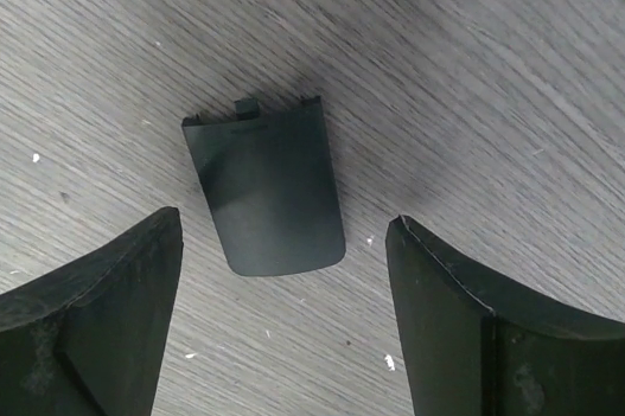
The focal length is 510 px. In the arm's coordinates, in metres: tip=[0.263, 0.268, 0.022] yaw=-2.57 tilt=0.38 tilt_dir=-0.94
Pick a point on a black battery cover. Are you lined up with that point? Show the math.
Black battery cover: at (268, 189)
Going straight down, the gripper lands at: (283, 211)
Offset right in the picture ~ -0.005 m
Offset up in the picture ~ 0.008 m
Picture right, in the arm's axes = (cos(yaw), sin(yaw)) = (cos(-2.57), sin(-2.57)) = (-0.841, -0.541)
Picture up, in the arm's axes = (-sin(yaw), cos(yaw)) = (0.541, -0.841)
Move = offset right * picture right + offset up * picture up = -0.005 * (-0.841, -0.541) + 0.008 * (0.541, -0.841) = (0.009, -0.004) m
New position = tip + move = (0.263, 0.268) + (0.009, -0.004) = (0.272, 0.264) m
Distance to move = sqrt(0.009**2 + (-0.004)**2) = 0.010 m
Lined up (within 0.02 m)? 0.010 < 0.02, so yes
